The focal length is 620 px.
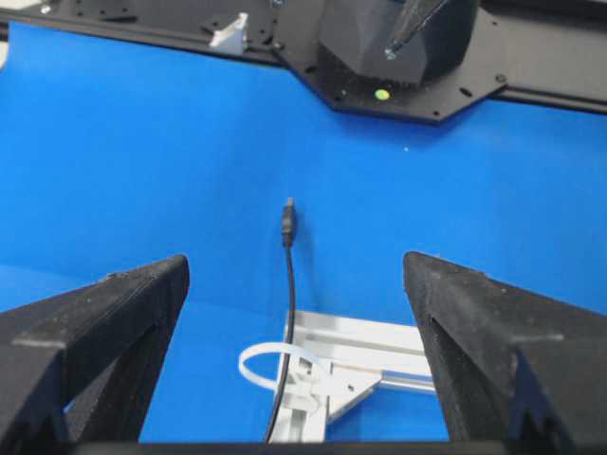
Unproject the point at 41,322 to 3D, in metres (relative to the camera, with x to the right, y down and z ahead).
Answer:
(-0.043, 0.014, 0.102)

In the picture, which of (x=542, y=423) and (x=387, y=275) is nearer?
(x=542, y=423)

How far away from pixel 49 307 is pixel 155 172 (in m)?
0.36

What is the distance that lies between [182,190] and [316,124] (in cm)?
12.6

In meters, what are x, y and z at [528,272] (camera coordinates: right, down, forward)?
(0.160, 0.025, 0.430)

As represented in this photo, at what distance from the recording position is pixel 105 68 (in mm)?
525

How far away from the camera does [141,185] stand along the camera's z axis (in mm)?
455

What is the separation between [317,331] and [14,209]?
0.774 feet

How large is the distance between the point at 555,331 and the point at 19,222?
1.329 ft

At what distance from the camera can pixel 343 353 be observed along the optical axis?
13.55 inches

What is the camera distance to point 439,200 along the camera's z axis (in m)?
0.47

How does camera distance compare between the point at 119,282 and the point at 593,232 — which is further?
the point at 593,232

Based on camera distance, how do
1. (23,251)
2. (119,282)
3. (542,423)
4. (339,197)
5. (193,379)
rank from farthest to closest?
(339,197) > (23,251) > (193,379) > (119,282) > (542,423)

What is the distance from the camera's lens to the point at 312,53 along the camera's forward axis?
526 millimetres

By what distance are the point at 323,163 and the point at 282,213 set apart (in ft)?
0.26

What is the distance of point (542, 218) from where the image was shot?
463 mm

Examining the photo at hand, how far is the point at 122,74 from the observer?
20.56 inches

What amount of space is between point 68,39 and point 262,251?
28.2 centimetres

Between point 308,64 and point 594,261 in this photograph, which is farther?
point 308,64

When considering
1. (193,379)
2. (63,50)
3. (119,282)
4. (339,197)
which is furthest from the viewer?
(63,50)

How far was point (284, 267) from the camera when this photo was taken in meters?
0.42

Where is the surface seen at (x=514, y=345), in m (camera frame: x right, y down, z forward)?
(0.032, 0.016, 0.092)

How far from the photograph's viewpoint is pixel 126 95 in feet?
1.67
